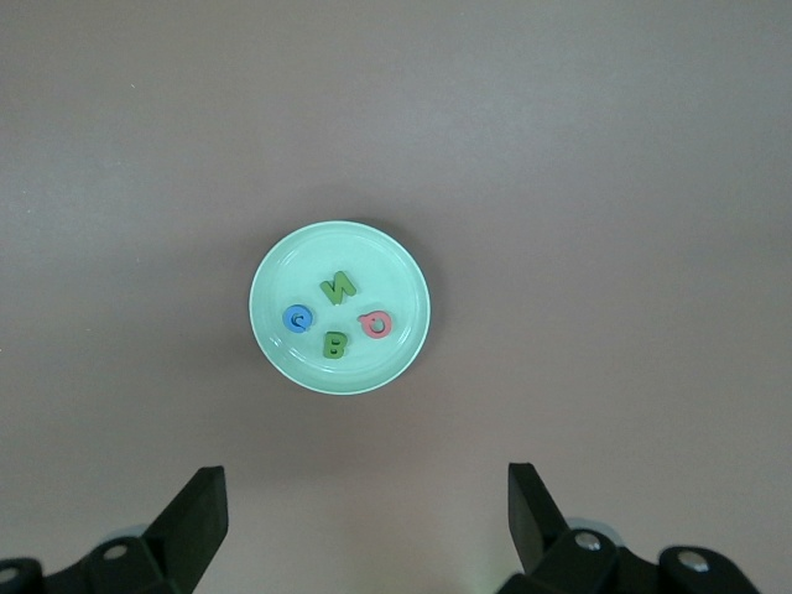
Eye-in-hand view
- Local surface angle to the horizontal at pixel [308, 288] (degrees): 1 degree
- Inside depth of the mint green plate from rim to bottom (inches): 1 in
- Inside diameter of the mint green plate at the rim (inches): 7 in
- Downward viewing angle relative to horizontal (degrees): 76 degrees
